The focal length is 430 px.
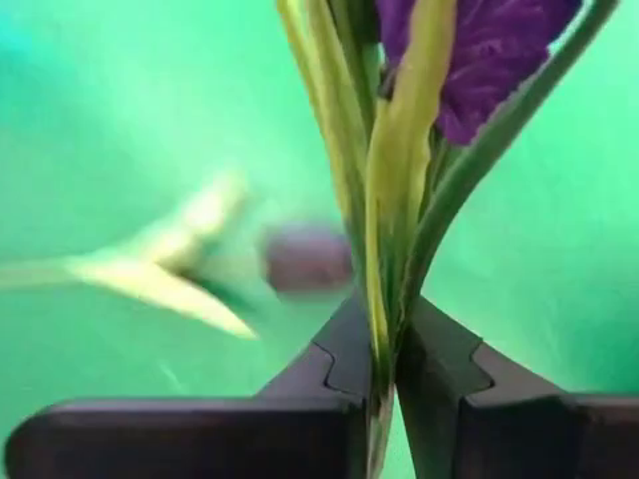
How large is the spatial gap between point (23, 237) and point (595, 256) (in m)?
0.313

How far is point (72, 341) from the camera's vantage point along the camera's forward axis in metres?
0.248

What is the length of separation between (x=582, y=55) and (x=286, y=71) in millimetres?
157

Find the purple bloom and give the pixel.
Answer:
(485, 55)

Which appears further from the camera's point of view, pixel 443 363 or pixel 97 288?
pixel 97 288

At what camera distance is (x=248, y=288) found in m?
0.237

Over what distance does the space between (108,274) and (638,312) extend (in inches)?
11.18

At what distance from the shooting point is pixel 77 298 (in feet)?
0.810

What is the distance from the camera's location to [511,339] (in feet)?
0.729

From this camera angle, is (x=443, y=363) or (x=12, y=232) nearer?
(x=443, y=363)

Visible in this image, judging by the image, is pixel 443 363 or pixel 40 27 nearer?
pixel 443 363

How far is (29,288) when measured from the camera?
250mm

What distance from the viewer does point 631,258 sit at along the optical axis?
214mm

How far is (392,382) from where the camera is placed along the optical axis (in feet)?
0.304

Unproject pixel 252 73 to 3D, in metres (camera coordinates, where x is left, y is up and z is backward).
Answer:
(0.036, 0.090, -0.235)

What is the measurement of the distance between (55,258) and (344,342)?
23.1cm

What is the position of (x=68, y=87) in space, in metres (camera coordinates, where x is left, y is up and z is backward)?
(0.139, 0.085, -0.246)

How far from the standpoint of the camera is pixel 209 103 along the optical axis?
9.37 inches
